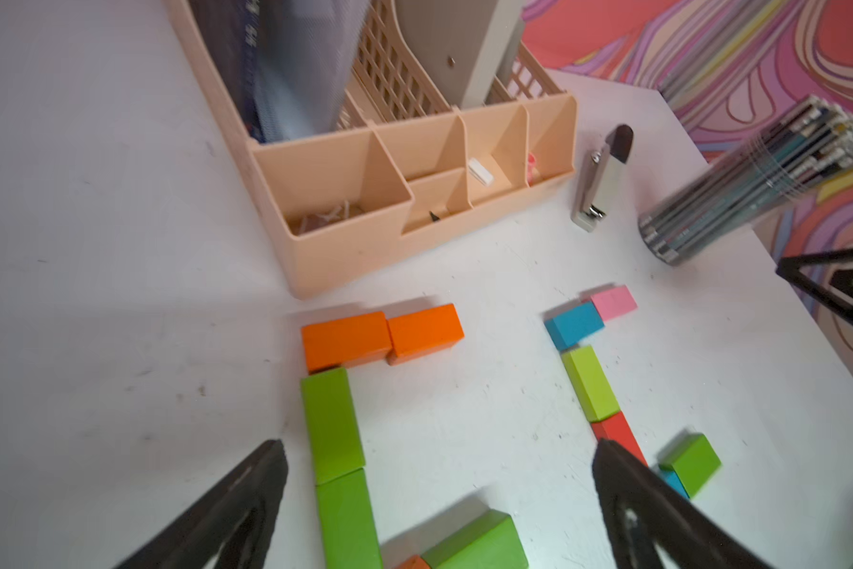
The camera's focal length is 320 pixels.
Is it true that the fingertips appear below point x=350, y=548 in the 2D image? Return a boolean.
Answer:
False.
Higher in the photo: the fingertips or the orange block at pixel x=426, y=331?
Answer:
In the photo, the orange block at pixel x=426, y=331 appears higher than the fingertips.
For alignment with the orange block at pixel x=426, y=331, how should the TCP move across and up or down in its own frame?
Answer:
Shift 7 millimeters to the left and 56 millimeters down.
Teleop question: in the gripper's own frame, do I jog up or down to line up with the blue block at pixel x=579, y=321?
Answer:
To aim directly at the blue block at pixel x=579, y=321, the end effector must shift, in its own frame, down.
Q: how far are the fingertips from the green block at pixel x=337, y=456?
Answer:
I'd put it at 124 millimeters.
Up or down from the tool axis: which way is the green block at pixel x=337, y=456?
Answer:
In the gripper's own frame, pointing straight at the green block at pixel x=337, y=456 requires the gripper to move down.
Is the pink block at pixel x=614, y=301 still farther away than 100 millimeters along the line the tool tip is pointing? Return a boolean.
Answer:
True
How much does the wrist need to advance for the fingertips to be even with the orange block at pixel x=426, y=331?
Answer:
138 millimeters forward.
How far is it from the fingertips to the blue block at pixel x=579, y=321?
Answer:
The blue block at pixel x=579, y=321 is 262 millimeters away.
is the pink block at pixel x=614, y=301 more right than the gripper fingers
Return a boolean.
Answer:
True
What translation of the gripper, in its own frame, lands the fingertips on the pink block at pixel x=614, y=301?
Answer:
In the tool frame, the offset from the fingertips to the pink block at pixel x=614, y=301 is 191 millimeters to the right, 88 millimeters down and 232 millimeters forward.
